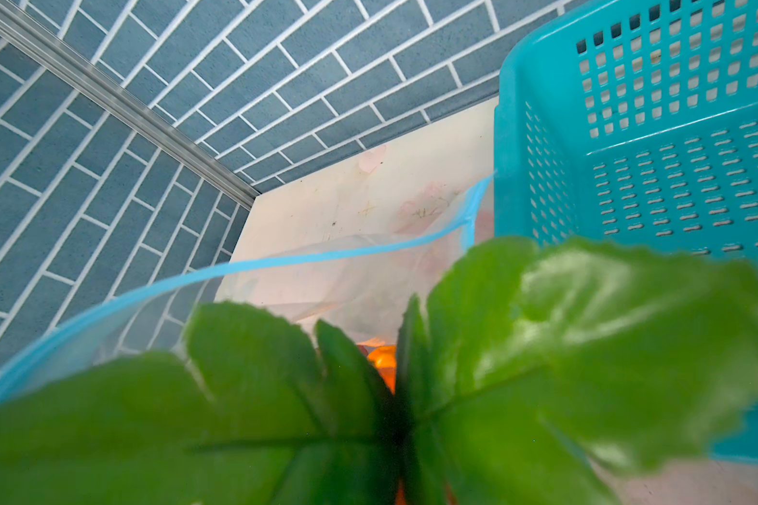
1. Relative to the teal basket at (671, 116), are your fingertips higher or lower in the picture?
Lower
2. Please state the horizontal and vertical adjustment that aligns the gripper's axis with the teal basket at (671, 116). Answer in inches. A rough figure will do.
Right 9 inches and up 3 inches
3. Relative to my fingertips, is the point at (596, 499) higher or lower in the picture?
Lower
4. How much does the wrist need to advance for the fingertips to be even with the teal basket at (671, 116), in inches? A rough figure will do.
8 inches
